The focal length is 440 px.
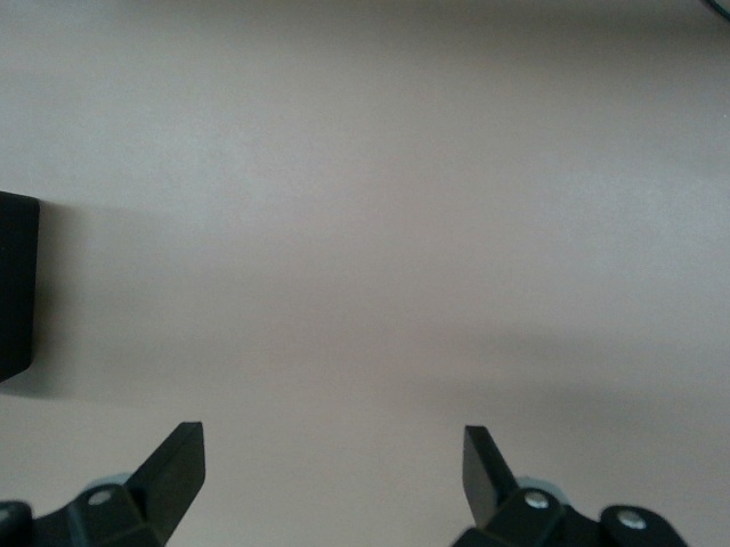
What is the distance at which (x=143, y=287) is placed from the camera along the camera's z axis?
552mm

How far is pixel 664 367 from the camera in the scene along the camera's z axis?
1.736 feet

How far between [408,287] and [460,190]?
0.13 meters

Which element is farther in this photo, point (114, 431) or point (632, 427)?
point (114, 431)

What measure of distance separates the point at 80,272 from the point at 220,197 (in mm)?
207

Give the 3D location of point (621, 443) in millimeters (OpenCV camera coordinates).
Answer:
(313, 209, 540)

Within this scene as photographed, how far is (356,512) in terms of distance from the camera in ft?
1.86

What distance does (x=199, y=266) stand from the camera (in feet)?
1.79

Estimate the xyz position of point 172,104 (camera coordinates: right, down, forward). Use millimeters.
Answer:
(-235, -206, 528)

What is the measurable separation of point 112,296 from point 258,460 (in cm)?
28.0

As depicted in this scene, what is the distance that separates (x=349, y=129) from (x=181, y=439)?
44.7cm

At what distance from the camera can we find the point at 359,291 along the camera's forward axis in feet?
1.77

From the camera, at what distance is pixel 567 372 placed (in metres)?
0.54

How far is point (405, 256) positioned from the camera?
53.2 cm

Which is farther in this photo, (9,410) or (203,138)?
(9,410)

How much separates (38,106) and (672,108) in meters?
0.75

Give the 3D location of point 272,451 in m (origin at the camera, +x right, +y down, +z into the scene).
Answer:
(-0.123, 0.227, 0.564)

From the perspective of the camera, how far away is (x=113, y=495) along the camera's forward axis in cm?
10.7

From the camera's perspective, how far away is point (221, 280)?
0.55m

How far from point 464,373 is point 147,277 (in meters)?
0.41
